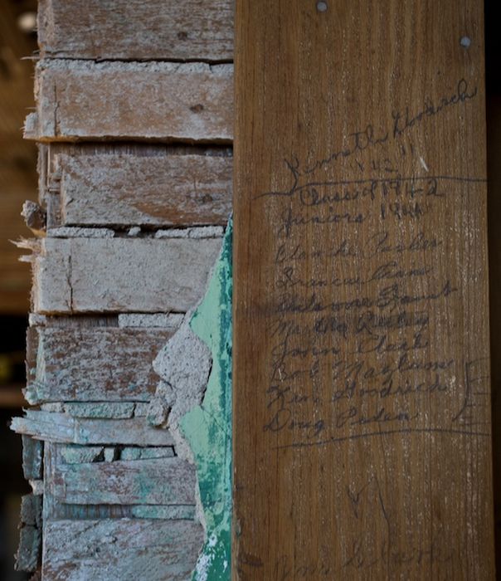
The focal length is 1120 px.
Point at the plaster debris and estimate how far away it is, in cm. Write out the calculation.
Position in the image: (100, 409)
Endpoints: (55, 410), (133, 409)
Apparent size = √((133 - 55)² + (410 - 409)²) = 78 px
True size ≈ 4.0 cm
Distance from the camera = focal length · true size / apparent size = 1120 · 4.0 / 78 = 57.4 cm
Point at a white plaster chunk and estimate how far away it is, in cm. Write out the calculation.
Position in the image: (180, 375)
Endpoints: (169, 427), (190, 314)
Apparent size = √((190 - 169)² + (427 - 314)²) = 115 px
True size ≈ 5.9 cm
Distance from the camera = focal length · true size / apparent size = 1120 · 5.9 / 115 = 57.5 cm
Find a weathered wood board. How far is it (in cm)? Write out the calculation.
Position in the image: (133, 102)
Endpoints: (36, 100), (232, 102)
Apparent size = √((232 - 36)² + (102 - 100)²) = 196 px
True size ≈ 10.2 cm
Distance from the camera = focal length · true size / apparent size = 1120 · 10.2 / 196 = 58.3 cm
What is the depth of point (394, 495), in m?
0.548
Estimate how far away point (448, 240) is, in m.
0.561
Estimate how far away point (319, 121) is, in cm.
56.3
